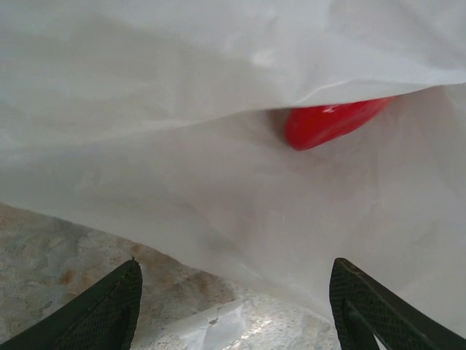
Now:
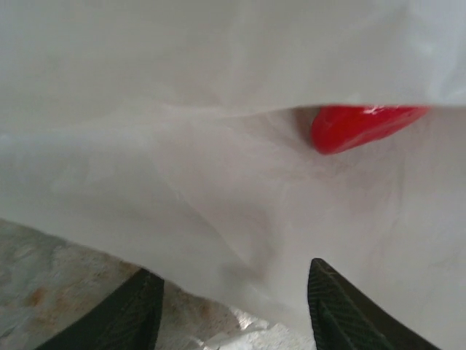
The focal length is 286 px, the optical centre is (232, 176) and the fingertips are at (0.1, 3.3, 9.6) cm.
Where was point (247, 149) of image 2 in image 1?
[230, 150]
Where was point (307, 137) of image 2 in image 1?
[283, 137]
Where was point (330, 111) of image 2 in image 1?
[296, 112]
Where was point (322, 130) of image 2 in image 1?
[292, 130]
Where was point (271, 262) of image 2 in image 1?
[255, 242]
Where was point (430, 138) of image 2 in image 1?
[400, 130]
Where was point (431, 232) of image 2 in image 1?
[409, 214]
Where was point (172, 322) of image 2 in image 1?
[176, 297]
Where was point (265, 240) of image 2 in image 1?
[250, 224]
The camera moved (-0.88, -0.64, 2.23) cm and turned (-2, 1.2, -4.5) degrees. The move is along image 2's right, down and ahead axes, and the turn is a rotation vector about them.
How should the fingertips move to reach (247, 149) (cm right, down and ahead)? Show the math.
Same point in image 1: (230, 150)
Lens distortion: small
Without the rotation = (230, 150) rotated by (2, -1.2, 4.5) degrees = (226, 140)
Parallax in x = 226 - 247 = -21 px
Pixels from centre = 226 - 232 = -6 px
Depth = (focal length * move right - pixels from centre * move ahead) / parallax = (286 * (-0.88) - (-6) * 2.23) / (-21) = (-251.68 - (-13.38)) / (-21) = -238.3 / (-21) = 11.3 cm
Right of the camera = (x - centre x) * depth / focal length = (247 - 232) * 11.3 / 286 = 0.6 cm
Down from the camera = (y - centre y) * depth / focal length = (149 - 176) * 11.3 / 286 = -1.1 cm
From the fingertips = (right, down, depth) - fingertips = (0.6, -1.1, 11.3) - (0.1, 3.3, 9.6) = (0.5, -4.4, 1.7) cm
Would the fingertips close on that exact spot? no
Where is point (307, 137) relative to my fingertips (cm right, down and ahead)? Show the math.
Same point in image 1: (283, 137)
Lens distortion: small
Without the rotation = (283, 137) rotated by (2, -1.2, 4.5) degrees = (280, 131)
Parallax in x = 280 - 307 = -27 px
Pixels from centre = 280 - 232 = 48 px
Depth = (focal length * move right - pixels from centre * move ahead) / parallax = (286 * (-0.88) - 48 * 2.23) / (-27) = (-251.68 - 107.04) / (-27) = -358.72 / (-27) = 13.3 cm
Right of the camera = (x - centre x) * depth / focal length = (307 - 232) * 13.3 / 286 = 3.5 cm
Down from the camera = (y - centre y) * depth / focal length = (137 - 176) * 13.3 / 286 = -1.8 cm
From the fingertips = (right, down, depth) - fingertips = (3.5, -1.8, 13.3) - (0.1, 3.3, 9.6) = (3.4, -5.1, 3.7) cm
Would the fingertips close on that exact spot? no
